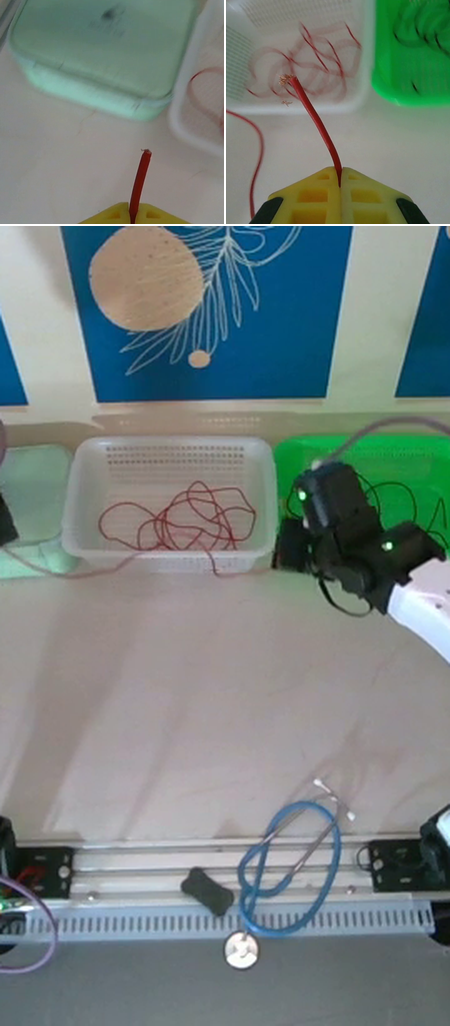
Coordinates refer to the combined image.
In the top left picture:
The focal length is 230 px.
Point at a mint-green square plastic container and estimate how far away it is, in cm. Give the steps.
Position in the image: (100, 44)
Edge pixels: (14, 56), (183, 56)
Size in the image = 183 - 14 = 169 px
Real size ≈ 23.6 cm
Distance = focal length · real size / size in the image = 230 · 23.6 / 169 = 32.1 cm
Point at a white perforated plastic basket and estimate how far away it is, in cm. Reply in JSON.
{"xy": [188, 117], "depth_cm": 41.5}
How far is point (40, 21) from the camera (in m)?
0.32
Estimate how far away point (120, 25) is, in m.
0.34
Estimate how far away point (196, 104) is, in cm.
42.2
